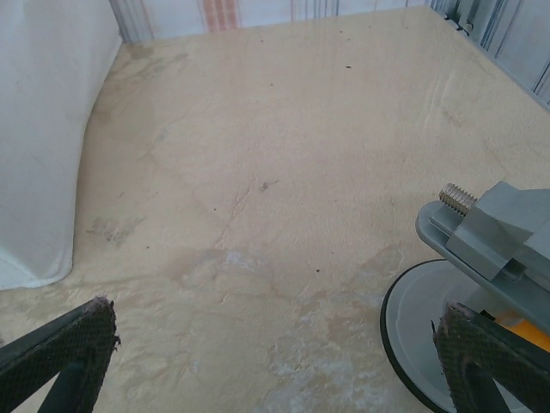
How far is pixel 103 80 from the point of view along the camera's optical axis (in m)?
0.324

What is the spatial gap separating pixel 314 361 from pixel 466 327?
8.8cm

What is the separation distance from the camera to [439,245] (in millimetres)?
122

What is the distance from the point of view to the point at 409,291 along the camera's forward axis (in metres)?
0.162

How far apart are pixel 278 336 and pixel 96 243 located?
12.4 cm

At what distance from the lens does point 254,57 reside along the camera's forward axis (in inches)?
13.23

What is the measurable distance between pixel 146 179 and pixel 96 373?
16.6 cm

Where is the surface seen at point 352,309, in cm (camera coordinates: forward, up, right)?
(16.6, -5.2, 3.9)

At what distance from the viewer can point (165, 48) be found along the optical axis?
14.37 inches

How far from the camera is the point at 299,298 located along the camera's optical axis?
17.2cm

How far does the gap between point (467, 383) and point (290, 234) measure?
125 millimetres

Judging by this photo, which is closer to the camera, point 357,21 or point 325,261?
point 325,261

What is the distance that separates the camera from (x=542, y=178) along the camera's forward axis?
0.210 meters

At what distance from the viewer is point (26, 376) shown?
64mm

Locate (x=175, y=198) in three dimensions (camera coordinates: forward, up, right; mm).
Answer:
(222, 4, -64)

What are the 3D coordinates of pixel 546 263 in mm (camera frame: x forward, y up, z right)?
(84, -15, 69)

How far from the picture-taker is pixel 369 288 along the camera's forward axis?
17.2 cm

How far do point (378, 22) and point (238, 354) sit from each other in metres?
0.365

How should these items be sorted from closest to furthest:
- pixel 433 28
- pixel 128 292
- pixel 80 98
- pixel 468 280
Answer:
pixel 468 280
pixel 128 292
pixel 80 98
pixel 433 28

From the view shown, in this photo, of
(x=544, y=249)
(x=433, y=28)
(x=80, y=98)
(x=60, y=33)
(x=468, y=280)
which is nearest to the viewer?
(x=544, y=249)

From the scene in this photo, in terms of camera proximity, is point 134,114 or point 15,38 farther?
point 134,114

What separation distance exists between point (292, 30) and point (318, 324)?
0.325 meters

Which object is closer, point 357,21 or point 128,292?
point 128,292
